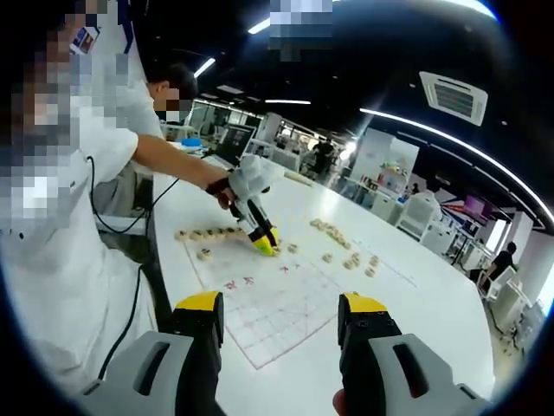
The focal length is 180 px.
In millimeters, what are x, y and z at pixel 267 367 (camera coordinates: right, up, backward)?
(-16, -191, -164)

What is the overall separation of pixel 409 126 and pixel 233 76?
4.765m

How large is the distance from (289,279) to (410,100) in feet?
12.227

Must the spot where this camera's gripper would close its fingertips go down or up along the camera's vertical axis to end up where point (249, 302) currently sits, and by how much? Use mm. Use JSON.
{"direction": "down", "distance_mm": 87}

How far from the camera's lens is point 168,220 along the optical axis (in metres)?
0.382

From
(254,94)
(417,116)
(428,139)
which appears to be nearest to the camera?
(417,116)

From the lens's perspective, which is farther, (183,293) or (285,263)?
(285,263)

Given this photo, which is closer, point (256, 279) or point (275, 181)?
point (256, 279)

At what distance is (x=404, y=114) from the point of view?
283.4 cm

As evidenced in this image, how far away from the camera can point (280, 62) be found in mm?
2787

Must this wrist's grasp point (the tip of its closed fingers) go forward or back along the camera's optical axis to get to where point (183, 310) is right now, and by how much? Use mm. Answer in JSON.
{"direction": "back", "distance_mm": 52}

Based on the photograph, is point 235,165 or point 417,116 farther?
point 417,116

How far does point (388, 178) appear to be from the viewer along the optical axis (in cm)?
364.1

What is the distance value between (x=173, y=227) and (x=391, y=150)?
4653 millimetres

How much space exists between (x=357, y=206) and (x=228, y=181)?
102.4cm

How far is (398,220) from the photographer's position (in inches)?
90.46

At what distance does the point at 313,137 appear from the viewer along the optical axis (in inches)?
197.55

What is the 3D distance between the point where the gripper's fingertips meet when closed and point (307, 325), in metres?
0.173

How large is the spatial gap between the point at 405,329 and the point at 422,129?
197.17 inches

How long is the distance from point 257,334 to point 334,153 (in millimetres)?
5150

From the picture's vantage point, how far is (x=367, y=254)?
21.20 inches

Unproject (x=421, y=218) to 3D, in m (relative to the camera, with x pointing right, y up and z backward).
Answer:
(1.986, -0.097, -2.018)

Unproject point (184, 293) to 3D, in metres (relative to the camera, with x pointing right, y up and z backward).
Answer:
(-0.143, -0.123, -0.230)

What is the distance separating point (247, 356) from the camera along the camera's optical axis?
0.173 metres

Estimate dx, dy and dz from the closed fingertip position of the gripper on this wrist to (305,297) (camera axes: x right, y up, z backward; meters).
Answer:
(0.036, -0.100, -0.177)

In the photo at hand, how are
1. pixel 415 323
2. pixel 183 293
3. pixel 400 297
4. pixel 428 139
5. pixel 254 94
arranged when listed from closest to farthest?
pixel 183 293
pixel 415 323
pixel 400 297
pixel 428 139
pixel 254 94

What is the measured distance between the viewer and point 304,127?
5267 mm
